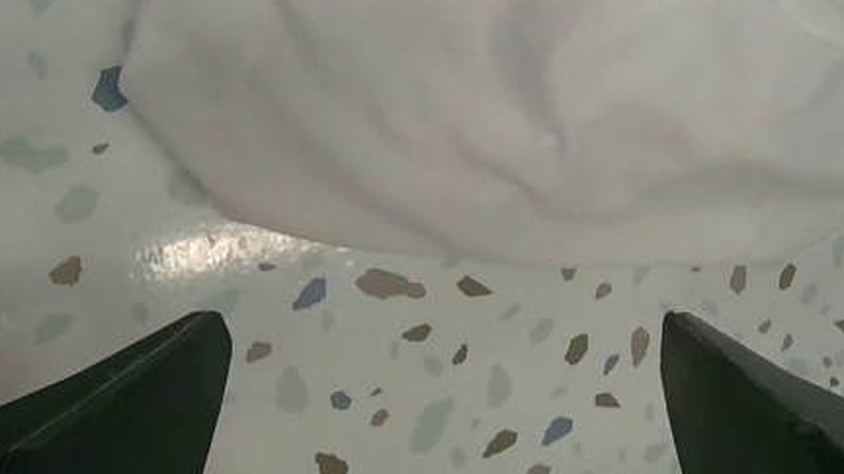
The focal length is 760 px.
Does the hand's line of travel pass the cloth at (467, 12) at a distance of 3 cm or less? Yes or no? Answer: No.
